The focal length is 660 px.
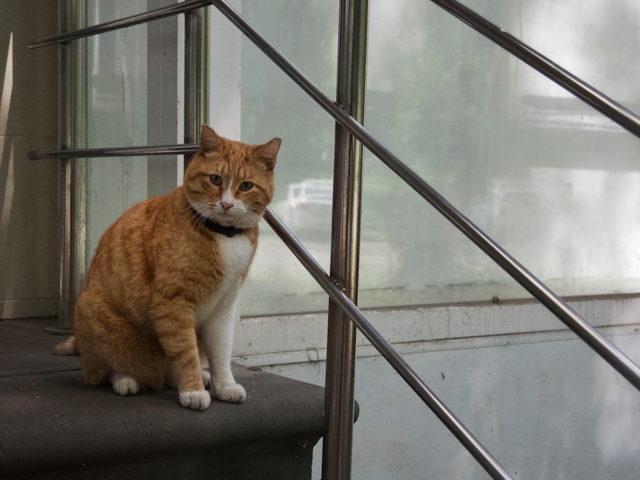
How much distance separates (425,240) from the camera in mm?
2871

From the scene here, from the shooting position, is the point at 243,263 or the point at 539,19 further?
the point at 539,19

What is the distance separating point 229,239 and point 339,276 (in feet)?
0.86

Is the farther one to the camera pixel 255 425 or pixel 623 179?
pixel 623 179

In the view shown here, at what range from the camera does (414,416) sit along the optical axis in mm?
2877

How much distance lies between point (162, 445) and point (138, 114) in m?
1.17

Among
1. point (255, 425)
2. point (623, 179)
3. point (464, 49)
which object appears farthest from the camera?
point (623, 179)

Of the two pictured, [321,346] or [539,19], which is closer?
[321,346]

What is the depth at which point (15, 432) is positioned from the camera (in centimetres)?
99

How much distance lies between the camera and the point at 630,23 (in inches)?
135

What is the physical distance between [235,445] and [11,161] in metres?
1.63

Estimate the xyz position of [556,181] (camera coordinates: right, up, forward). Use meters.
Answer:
(1.16, 0.29, 3.26)

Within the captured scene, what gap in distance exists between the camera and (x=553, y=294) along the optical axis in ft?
2.54

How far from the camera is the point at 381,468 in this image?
2.80m

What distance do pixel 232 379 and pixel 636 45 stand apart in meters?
3.09

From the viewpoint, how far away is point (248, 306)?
2361 millimetres

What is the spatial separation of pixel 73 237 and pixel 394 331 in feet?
4.26

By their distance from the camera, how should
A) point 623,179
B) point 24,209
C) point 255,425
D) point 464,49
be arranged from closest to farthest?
point 255,425 < point 24,209 < point 464,49 < point 623,179

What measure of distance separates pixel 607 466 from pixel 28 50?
346 cm

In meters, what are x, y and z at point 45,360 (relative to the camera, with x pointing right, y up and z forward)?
(-0.67, -0.29, 1.62)

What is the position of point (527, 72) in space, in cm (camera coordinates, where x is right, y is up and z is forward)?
(97, 78, 310)

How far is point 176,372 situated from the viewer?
1.24 meters

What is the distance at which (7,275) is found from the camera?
2.35 meters
